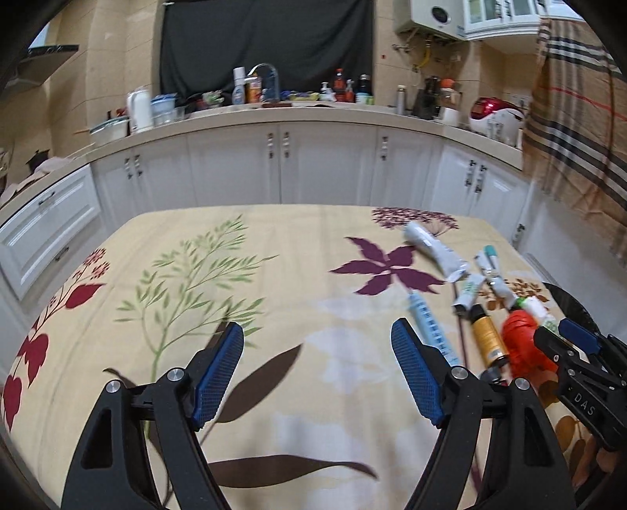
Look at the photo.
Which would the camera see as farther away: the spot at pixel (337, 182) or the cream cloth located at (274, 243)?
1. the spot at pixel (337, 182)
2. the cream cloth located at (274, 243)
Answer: 1.
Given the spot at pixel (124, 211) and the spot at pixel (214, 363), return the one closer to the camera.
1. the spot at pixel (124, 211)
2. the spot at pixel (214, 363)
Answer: 2.
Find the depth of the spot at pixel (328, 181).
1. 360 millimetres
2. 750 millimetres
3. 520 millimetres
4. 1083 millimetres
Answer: 4.
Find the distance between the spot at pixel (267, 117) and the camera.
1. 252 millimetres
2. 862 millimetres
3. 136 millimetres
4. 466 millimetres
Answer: 2.
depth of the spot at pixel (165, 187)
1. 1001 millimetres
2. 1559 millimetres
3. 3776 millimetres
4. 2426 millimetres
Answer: 1.
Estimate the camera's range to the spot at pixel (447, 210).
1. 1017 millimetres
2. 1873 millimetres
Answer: 1.
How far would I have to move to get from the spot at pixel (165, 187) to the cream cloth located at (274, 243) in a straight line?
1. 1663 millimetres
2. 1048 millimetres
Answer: 2.
